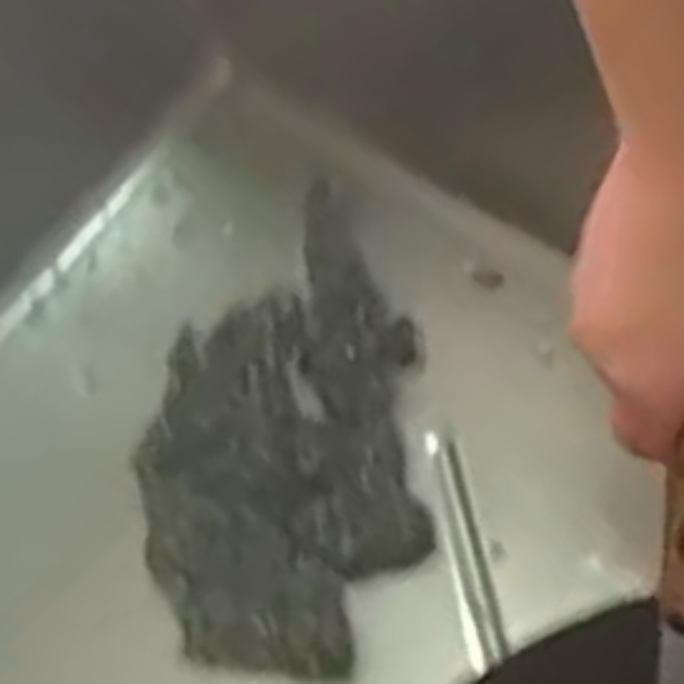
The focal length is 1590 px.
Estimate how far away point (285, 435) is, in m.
0.728
